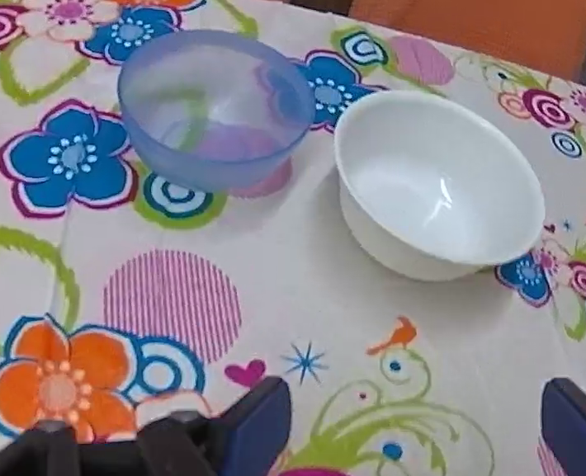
The distance of the translucent blue plastic bowl at pixel (215,109) from the glossy white ceramic bowl at pixel (438,183) is about 14.0 cm.
Seen from the camera, the glossy white ceramic bowl at pixel (438,183) lies at a depth of 35.7 cm.
The camera sees the translucent blue plastic bowl at pixel (215,109) at a depth of 35.7 cm.
Seen from the camera, point (163,447) lies at a depth of 9.2 cm.
The distance separating point (337,155) and point (322,182) is roughly 5.8 cm.
